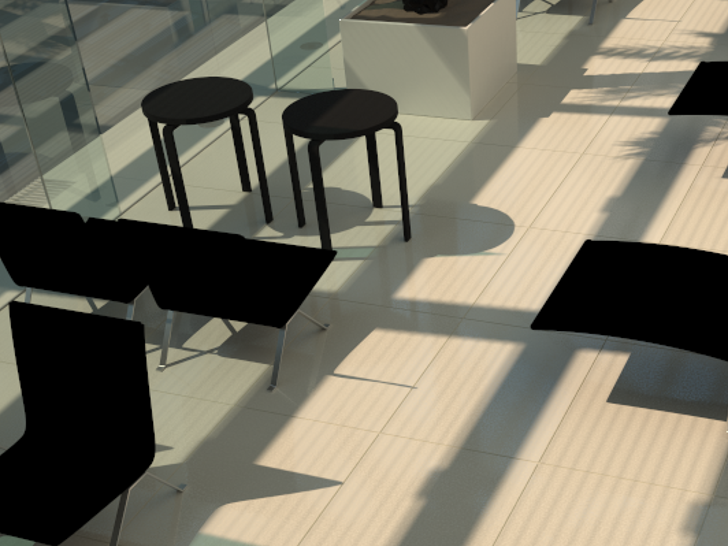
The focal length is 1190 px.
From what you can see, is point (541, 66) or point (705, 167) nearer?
point (705, 167)

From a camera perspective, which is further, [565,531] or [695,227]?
[695,227]

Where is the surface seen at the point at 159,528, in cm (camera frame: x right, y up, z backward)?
(-93, -114, -536)

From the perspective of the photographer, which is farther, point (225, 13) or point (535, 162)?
point (225, 13)

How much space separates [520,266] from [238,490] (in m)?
2.47

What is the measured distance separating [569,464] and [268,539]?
144cm

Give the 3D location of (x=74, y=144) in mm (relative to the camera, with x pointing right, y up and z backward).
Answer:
(-1656, 698, -7370)

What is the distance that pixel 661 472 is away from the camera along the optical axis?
211 inches

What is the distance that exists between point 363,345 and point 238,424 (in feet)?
2.99

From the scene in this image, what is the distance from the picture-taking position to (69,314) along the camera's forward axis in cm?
538

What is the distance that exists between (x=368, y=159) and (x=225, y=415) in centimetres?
240

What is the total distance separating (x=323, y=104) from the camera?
753cm

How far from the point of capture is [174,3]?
872 centimetres

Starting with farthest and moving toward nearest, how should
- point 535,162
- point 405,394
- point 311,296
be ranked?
1. point 535,162
2. point 311,296
3. point 405,394

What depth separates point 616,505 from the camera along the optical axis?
17.0ft

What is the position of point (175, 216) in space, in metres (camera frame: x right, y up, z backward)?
(-1.23, 0.34, -8.23)

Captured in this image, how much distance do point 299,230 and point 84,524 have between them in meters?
3.31

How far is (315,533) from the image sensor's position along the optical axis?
17.1 feet

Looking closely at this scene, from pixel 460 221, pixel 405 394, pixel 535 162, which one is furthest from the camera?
pixel 535 162

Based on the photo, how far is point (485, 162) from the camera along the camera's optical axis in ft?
28.0

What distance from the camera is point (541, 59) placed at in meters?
10.2

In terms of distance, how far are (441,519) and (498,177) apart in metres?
3.57

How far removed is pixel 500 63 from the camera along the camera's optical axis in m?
9.59
